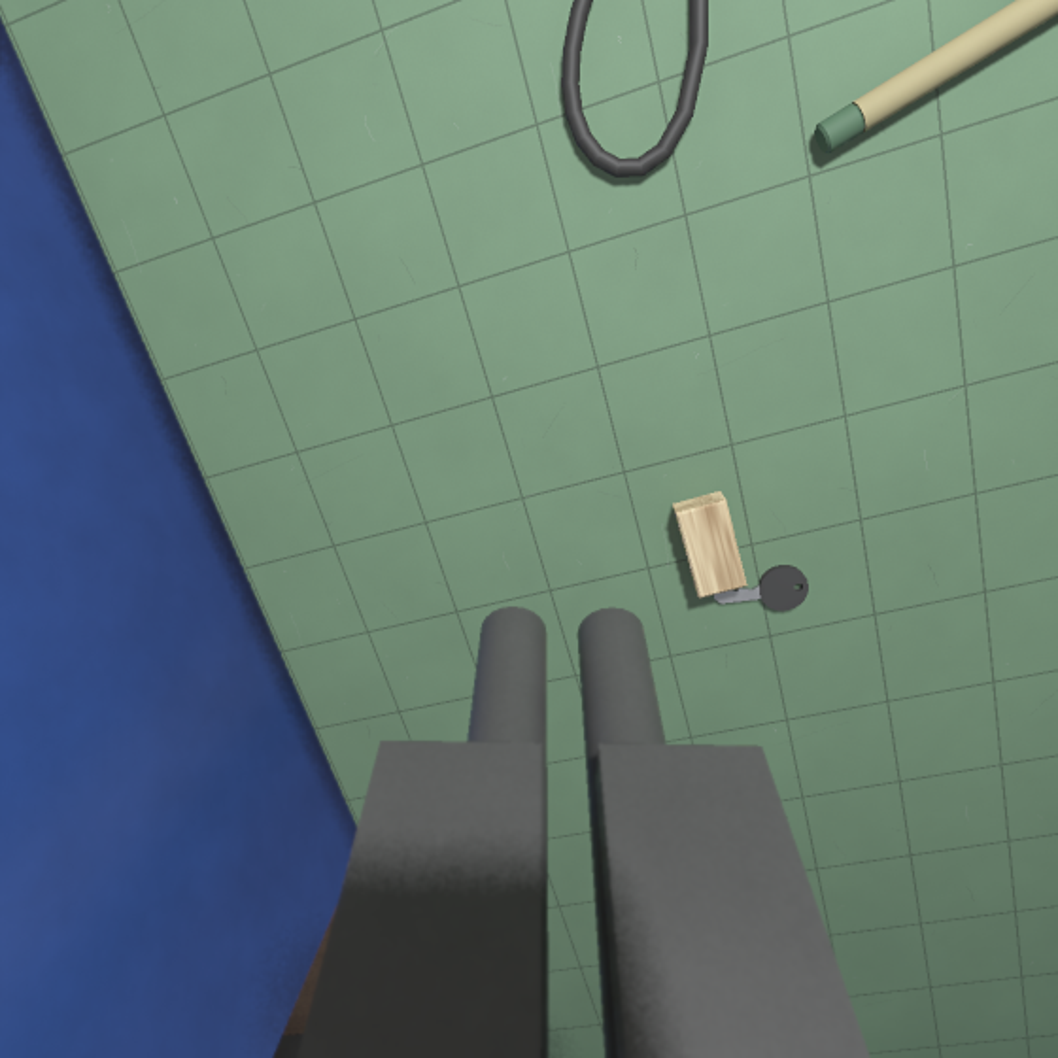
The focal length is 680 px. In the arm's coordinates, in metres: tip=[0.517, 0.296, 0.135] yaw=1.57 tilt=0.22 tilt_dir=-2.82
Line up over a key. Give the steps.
Key: at (773, 588)
Going straight down, the gripper lands at: (579, 447)
Gap right in the picture ~ 0.091 m
Gap up in the picture ~ -0.064 m
Picture right, in the arm's axes = (cos(yaw), sin(yaw)) = (cos(1.57), sin(1.57)) = (0.001, 1.000)
Picture up, in the arm's axes = (-sin(yaw), cos(yaw)) = (-1.000, 0.001)
Move = gap right * picture right + gap up * picture up = 0.091 * (0.001, 1.000) + (-0.064) * (-1.000, 0.001) = (0.064, 0.091) m
New position = tip + move = (0.517, 0.296) + (0.064, 0.091) = (0.581, 0.387) m
Distance to move = sqrt(0.064**2 + 0.091**2) = 0.111 m
Lined up already (within 0.02 m)? 0.111 >= 0.02, so no
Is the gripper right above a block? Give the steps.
Block: at (709, 545)
Going straight down, the gripper lands at: (579, 447)
Gap right in the picture ~ 0.058 m
Gap up in the picture ~ -0.039 m
Picture right, in the arm's axes = (cos(yaw), sin(yaw)) = (cos(1.57), sin(1.57)) = (0.001, 1.000)
Picture up, in the arm's axes = (-sin(yaw), cos(yaw)) = (-1.000, 0.001)
Move = gap right * picture right + gap up * picture up = 0.058 * (0.001, 1.000) + (-0.039) * (-1.000, 0.001) = (0.039, 0.058) m
New position = tip + move = (0.517, 0.296) + (0.039, 0.058) = (0.556, 0.354) m
Distance to move = sqrt(0.039**2 + 0.058**2) = 0.070 m
Lined up (within 0.02 m)? 0.070 >= 0.02, so no
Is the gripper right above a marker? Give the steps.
Marker: at (934, 70)
Going straight down, the gripper lands at: (579, 447)
Gap right in the picture ~ 0.122 m
Gap up in the picture ~ 0.139 m
Picture right, in the arm's axes = (cos(yaw), sin(yaw)) = (cos(1.57), sin(1.57)) = (0.001, 1.000)
Picture up, in the arm's axes = (-sin(yaw), cos(yaw)) = (-1.000, 0.001)
Move = gap right * picture right + gap up * picture up = 0.122 * (0.001, 1.000) + 0.139 * (-1.000, 0.001) = (-0.139, 0.122) m
New position = tip + move = (0.517, 0.296) + (-0.139, 0.122) = (0.378, 0.418) m
Distance to move = sqrt((-0.139)**2 + 0.122**2) = 0.185 m
Lined up (within 0.02 m)? 0.185 >= 0.02, so no
